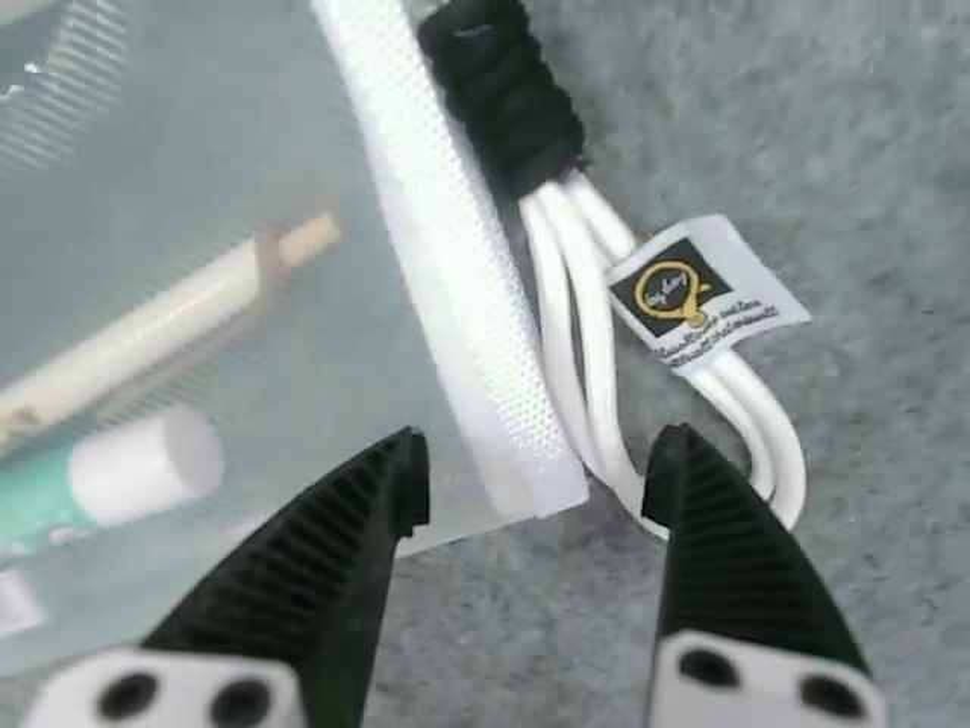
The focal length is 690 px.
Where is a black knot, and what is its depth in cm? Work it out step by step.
Location: (502, 76)
Opposite edges: (453, 116), (548, 68)
Size in the image = √((548 − 453)² + (116 − 68)²) = 106 px
True size ≈ 1.8 cm
Distance = focal length × true size / size in the image = 690 × 1.8 / 106 = 11.7 cm
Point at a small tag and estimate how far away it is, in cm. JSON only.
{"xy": [699, 296], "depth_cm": 13.2}
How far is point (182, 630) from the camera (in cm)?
8.2
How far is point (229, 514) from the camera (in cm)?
15.9
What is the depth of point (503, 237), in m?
0.134
